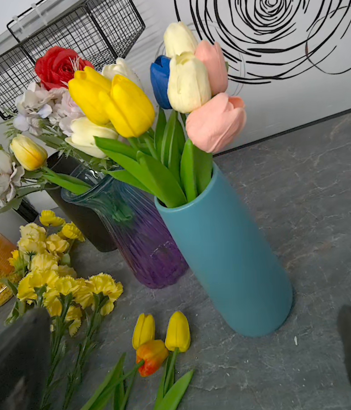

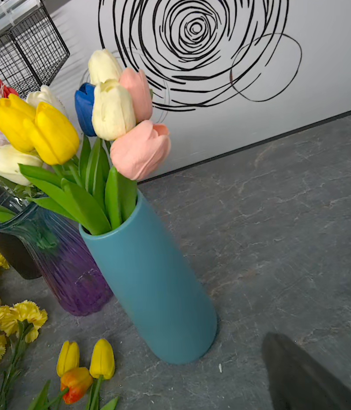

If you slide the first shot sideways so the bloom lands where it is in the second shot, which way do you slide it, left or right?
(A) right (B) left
(B) left
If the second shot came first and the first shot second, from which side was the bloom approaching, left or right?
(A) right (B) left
(B) left
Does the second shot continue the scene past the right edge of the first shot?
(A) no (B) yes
(B) yes
